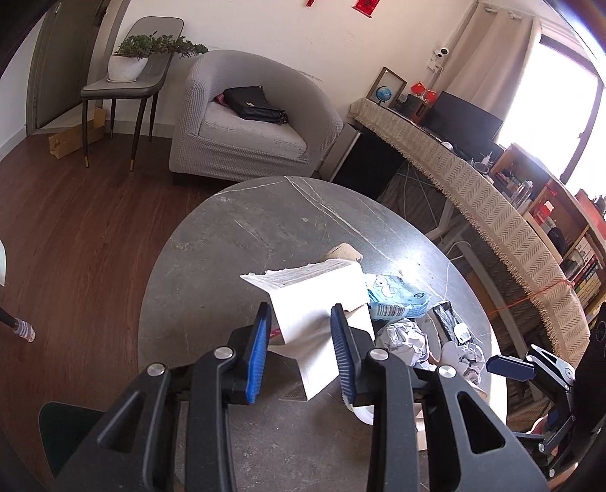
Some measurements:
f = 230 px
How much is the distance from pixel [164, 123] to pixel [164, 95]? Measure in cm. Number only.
20.4
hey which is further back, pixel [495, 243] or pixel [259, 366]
pixel [495, 243]
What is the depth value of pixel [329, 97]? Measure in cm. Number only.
133.7
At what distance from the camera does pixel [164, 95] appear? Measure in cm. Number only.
100.5
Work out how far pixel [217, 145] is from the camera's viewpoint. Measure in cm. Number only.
82.4
